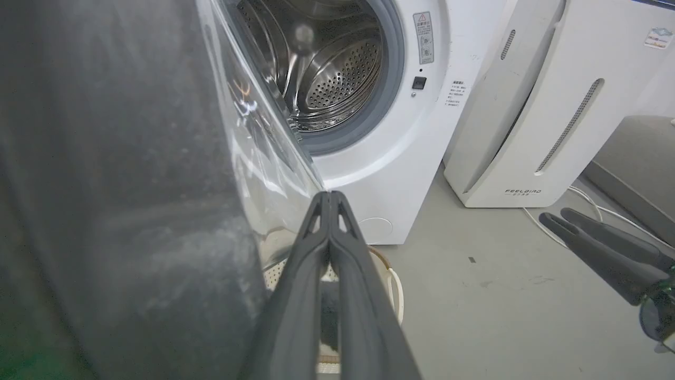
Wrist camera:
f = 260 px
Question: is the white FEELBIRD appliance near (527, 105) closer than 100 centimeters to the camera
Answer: yep

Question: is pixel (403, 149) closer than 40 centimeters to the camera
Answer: nope

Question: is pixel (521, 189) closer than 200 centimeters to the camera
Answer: yep

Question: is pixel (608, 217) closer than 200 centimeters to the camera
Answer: yep

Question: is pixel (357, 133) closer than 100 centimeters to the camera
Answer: yep

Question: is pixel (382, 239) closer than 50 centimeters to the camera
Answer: nope

